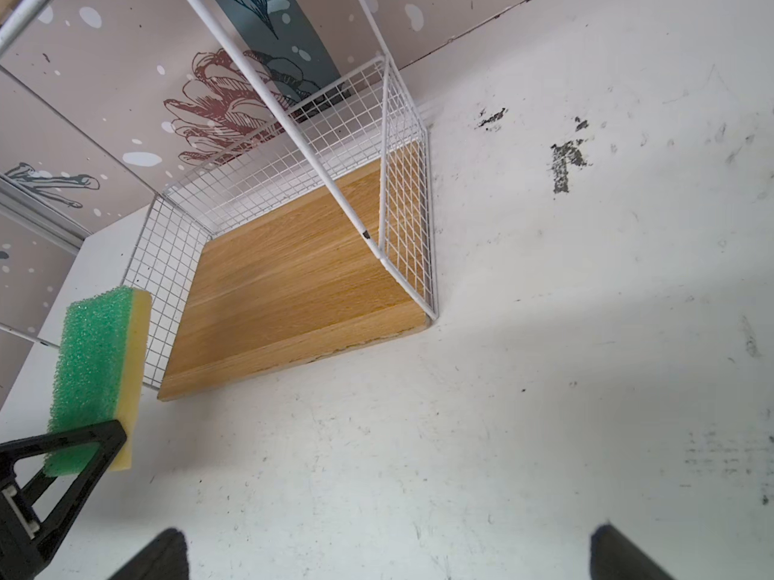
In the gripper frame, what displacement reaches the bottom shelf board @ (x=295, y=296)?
left: 7.9 cm / down: 6.3 cm / forward: 27.1 cm
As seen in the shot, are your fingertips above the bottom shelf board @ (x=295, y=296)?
no
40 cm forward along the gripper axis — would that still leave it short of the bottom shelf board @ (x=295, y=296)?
no
